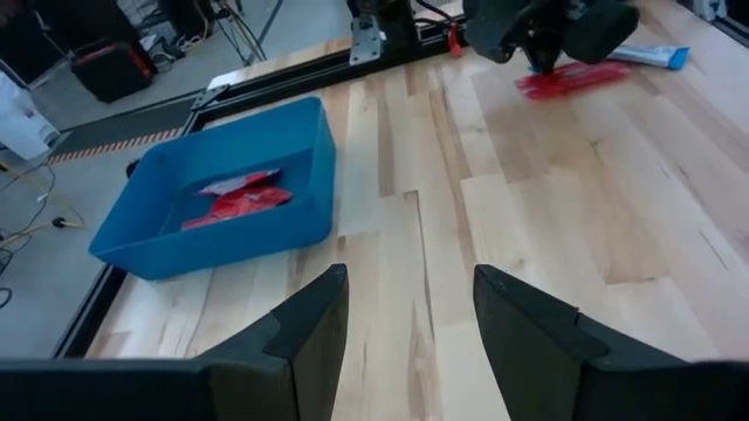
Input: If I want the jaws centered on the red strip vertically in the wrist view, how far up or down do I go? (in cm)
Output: up: 5.3
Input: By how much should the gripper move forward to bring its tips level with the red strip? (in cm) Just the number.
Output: 36.4
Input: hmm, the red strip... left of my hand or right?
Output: right
